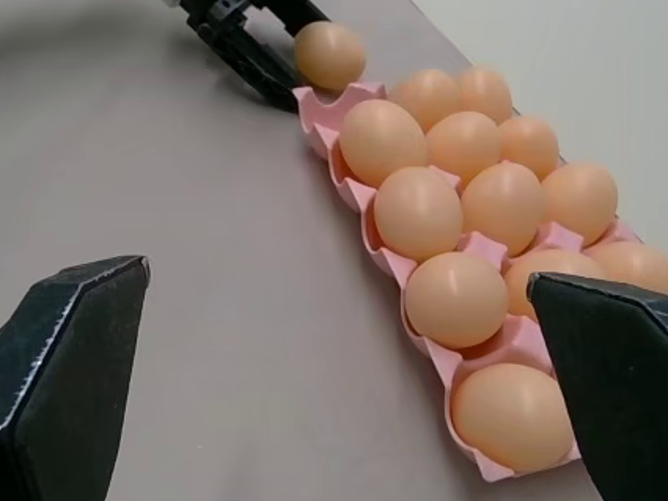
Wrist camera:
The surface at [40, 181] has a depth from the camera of 296 mm.
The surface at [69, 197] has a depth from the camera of 294 mm.
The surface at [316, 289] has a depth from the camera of 292 mm.
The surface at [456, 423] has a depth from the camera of 235 mm.
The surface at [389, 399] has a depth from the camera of 260 mm.
